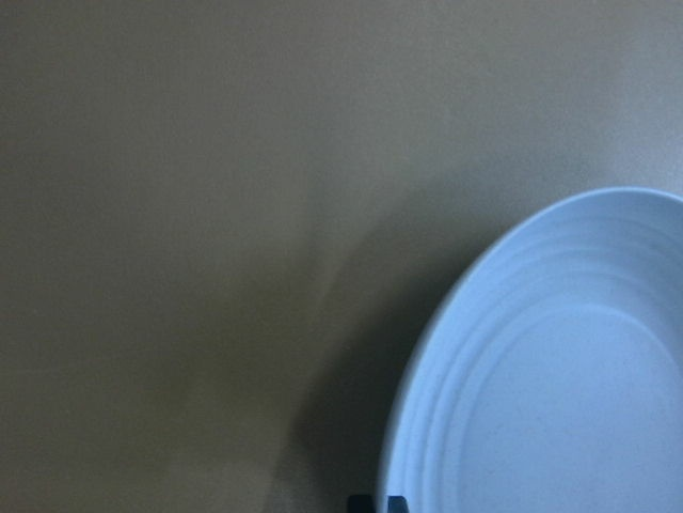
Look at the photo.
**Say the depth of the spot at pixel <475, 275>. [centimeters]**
About 18 centimeters.

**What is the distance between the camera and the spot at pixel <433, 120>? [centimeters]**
About 19 centimeters.

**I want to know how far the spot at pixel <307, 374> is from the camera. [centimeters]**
About 17 centimeters.

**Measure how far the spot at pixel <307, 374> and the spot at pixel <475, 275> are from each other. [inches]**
About 3 inches.

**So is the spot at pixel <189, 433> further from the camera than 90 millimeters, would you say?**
Yes.

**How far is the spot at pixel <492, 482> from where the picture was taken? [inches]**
About 8 inches.

